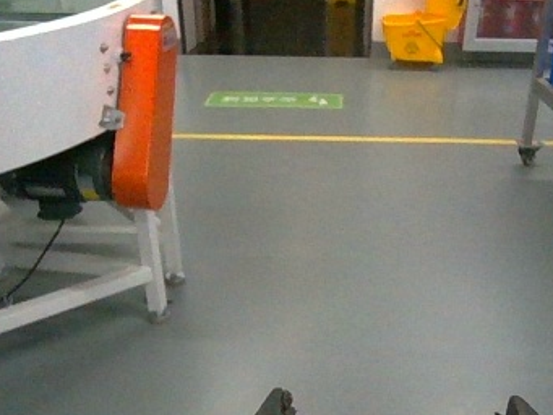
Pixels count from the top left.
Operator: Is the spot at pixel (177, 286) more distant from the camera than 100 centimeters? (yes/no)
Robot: yes
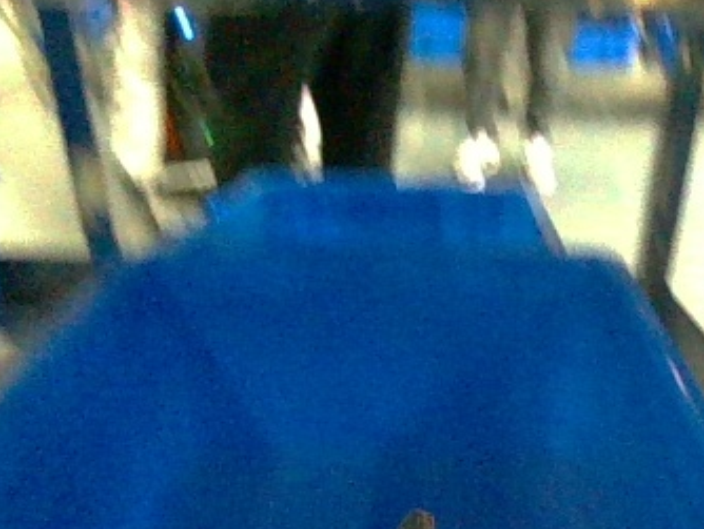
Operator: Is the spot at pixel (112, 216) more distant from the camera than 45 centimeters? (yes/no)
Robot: yes
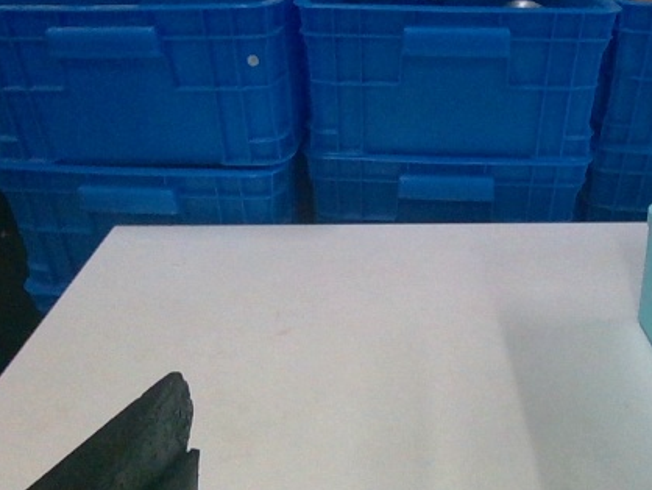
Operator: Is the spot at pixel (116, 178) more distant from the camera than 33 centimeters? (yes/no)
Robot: yes
